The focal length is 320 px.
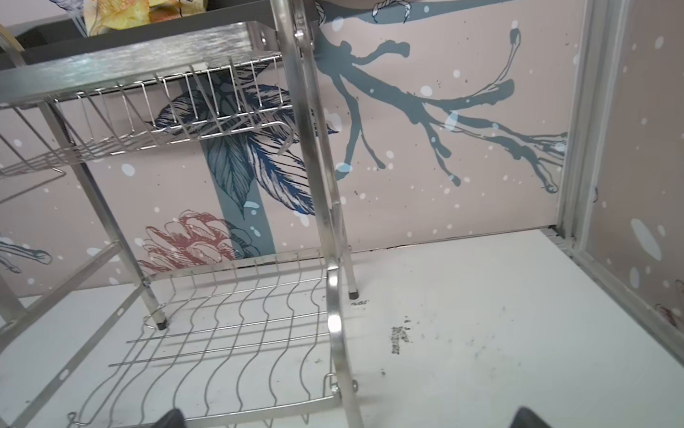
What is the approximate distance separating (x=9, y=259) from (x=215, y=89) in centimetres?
59.0

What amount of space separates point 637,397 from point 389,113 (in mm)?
476

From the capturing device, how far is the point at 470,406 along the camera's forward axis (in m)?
0.317

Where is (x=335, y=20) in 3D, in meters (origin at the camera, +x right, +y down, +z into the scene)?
(-0.010, -0.280, 0.526)

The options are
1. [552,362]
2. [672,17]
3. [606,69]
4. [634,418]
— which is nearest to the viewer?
[634,418]

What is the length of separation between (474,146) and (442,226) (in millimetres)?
152

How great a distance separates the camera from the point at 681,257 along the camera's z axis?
389mm

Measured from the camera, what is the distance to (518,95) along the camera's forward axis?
54.3 cm

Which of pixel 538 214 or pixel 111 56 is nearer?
pixel 111 56

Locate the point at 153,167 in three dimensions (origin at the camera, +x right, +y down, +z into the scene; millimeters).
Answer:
(-354, -80, 631)

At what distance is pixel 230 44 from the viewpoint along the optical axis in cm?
16.8

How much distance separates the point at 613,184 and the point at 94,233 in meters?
0.956

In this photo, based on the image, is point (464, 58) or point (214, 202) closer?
point (464, 58)

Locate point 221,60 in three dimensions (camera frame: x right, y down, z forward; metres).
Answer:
(-0.061, -0.073, 0.174)

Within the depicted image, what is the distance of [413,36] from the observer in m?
0.525

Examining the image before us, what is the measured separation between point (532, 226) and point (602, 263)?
0.124m

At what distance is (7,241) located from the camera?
2.281 ft

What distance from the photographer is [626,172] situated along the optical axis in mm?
468

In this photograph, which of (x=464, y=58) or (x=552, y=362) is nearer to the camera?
(x=552, y=362)

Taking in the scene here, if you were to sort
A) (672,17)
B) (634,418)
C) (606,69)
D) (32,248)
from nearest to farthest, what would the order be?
(634,418)
(672,17)
(606,69)
(32,248)

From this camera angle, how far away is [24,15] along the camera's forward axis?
544mm

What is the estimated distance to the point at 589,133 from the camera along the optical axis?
1.730 ft

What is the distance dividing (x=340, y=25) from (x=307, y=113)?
0.351 metres
